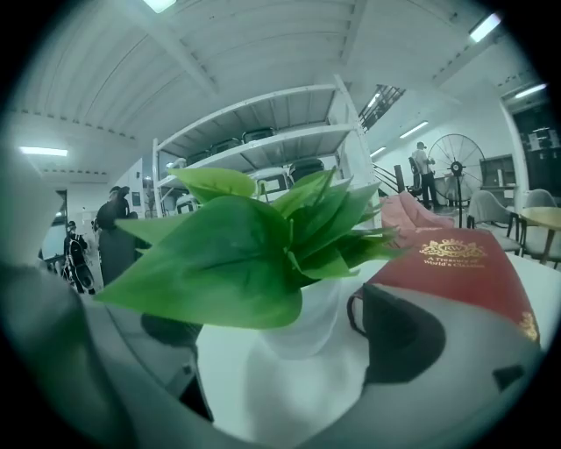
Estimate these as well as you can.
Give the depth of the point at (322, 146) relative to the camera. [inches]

44.7

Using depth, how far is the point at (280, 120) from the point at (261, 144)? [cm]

63.0

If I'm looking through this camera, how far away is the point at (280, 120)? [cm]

120.6

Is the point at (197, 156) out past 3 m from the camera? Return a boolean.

False

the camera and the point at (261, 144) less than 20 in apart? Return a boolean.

False

